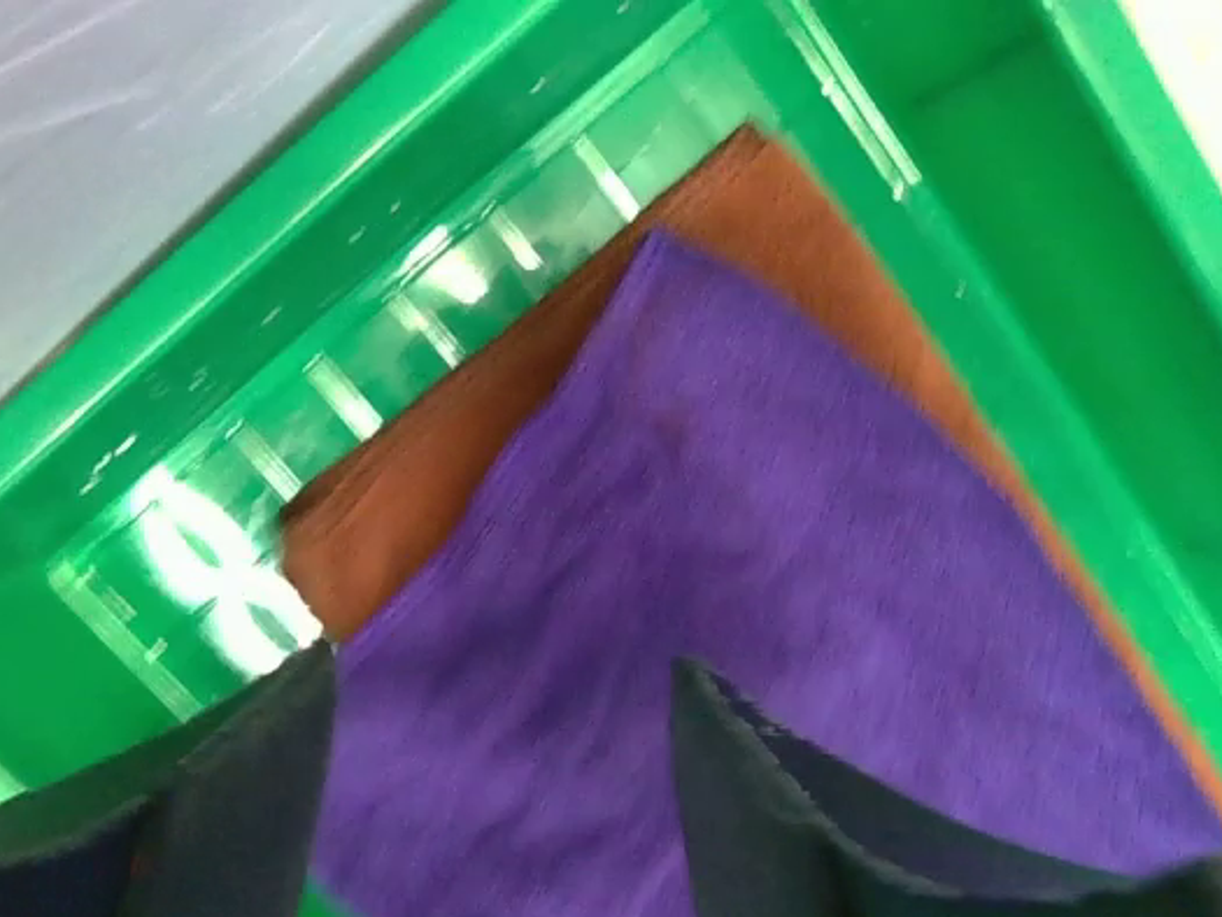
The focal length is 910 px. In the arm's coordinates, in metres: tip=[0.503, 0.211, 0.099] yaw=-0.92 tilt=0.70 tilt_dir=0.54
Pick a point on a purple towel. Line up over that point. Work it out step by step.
Purple towel: at (722, 499)
Going straight down, the gripper lands at: (492, 605)
Offset right in the picture ≈ 0.049 m
Offset up in the picture ≈ 0.023 m
Picture right, in the arm's axes = (cos(yaw), sin(yaw)) = (cos(-0.92), sin(-0.92)) = (0.606, -0.796)
Picture up, in the arm's axes = (-sin(yaw), cos(yaw)) = (0.796, 0.606)
Move = offset right × picture right + offset up × picture up = 0.049 × (0.606, -0.796) + 0.023 × (0.796, 0.606) = (0.048, -0.025) m
Target = tip + move = (0.503, 0.211) + (0.048, -0.025) = (0.551, 0.186) m
Distance to move = √(0.048² + (-0.025)²) = 0.054 m
Lined up before the move (within 0.02 m)? 0.054 ≥ 0.02, so no
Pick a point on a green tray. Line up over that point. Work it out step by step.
Green tray: at (82, 557)
Going straight down, the gripper lands at: (492, 605)
Offset right in the picture ≈ -0.097 m
Offset up in the picture ≈ 0.006 m
Picture right, in the arm's axes = (cos(yaw), sin(yaw)) = (cos(-0.92), sin(-0.92)) = (0.606, -0.796)
Picture up, in the arm's axes = (-sin(yaw), cos(yaw)) = (0.796, 0.606)
Move = offset right × picture right + offset up × picture up = -0.097 × (0.606, -0.796) + 0.006 × (0.796, 0.606) = (-0.054, 0.081) m
Target = tip + move = (0.503, 0.211) + (-0.054, 0.081) = (0.449, 0.292) m
Distance to move = √((-0.054)² + 0.081²) = 0.097 m
Lined up before the move (within 0.02 m)? 0.097 ≥ 0.02, so no
